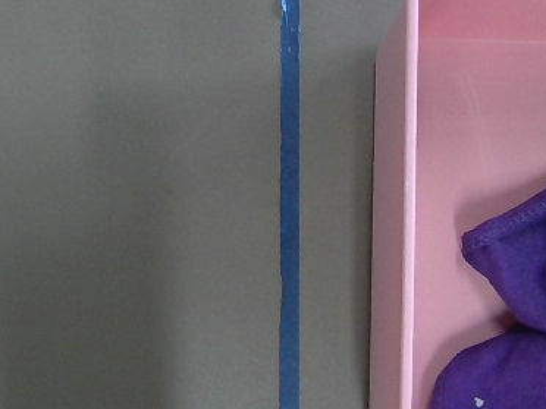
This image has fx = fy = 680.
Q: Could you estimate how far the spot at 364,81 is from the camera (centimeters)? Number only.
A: 35.4
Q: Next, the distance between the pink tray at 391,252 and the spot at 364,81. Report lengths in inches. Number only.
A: 4.2
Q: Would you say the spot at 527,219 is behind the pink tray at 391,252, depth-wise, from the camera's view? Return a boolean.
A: true
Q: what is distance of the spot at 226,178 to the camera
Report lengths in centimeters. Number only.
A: 35.1
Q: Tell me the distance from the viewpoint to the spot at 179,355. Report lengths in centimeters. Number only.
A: 35.2
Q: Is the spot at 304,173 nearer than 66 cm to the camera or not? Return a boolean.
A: true
